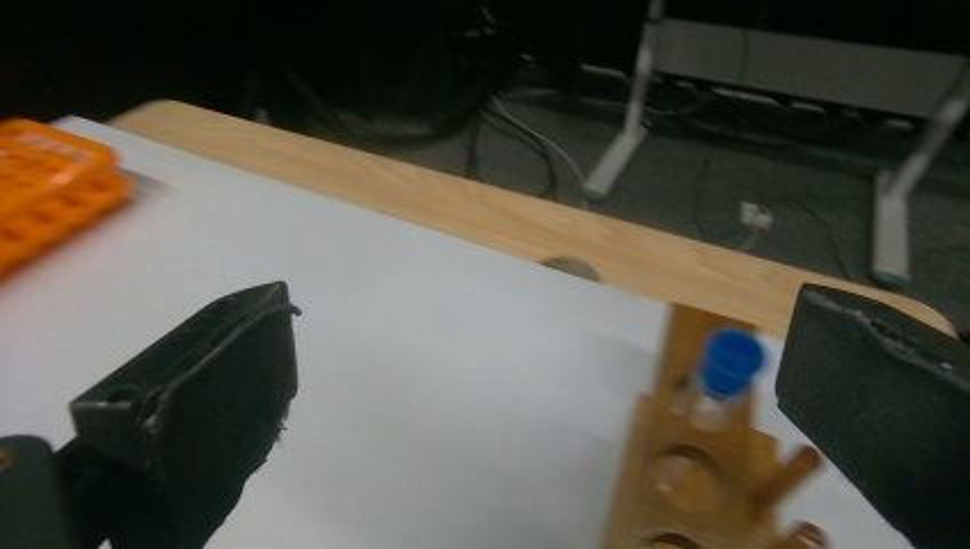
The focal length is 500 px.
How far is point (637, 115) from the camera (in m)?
1.586
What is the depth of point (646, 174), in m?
1.533
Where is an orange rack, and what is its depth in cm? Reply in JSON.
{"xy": [62, 181], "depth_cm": 35.9}
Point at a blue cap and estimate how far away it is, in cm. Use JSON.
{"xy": [733, 360], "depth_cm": 14.3}
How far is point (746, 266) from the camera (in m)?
0.375
